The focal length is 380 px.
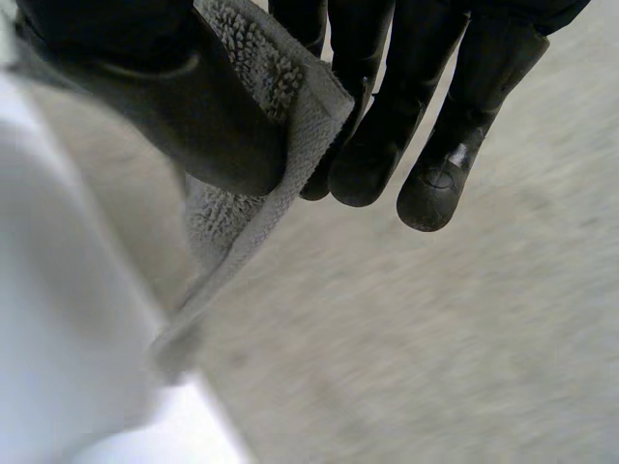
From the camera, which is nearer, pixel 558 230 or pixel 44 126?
pixel 558 230

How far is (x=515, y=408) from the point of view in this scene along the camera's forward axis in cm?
49.9

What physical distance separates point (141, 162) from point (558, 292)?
697 millimetres

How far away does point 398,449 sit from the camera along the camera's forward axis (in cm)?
52.4

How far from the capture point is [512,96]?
559 millimetres

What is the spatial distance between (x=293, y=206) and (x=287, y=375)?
0.856 feet

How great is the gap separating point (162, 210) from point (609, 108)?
0.705 metres

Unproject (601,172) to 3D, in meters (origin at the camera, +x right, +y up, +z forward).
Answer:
(0.405, 0.077, 0.518)

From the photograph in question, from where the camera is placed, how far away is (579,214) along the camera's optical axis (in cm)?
51.6

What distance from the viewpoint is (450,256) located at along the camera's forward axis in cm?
54.6

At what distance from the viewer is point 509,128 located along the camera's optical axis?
0.554m

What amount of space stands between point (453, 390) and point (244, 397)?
0.306m

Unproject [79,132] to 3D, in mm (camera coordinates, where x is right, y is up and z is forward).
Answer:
(-442, 188, 738)

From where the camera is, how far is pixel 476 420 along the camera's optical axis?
0.507 metres

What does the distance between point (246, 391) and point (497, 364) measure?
14.37 inches

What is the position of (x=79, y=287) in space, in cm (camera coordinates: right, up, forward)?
(-31.3, -8.1, 52.3)

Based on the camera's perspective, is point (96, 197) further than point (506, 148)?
Yes

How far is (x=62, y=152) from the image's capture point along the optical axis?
0.739 metres

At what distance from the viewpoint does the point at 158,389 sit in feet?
1.679

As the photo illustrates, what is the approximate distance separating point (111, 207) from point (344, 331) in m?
0.473
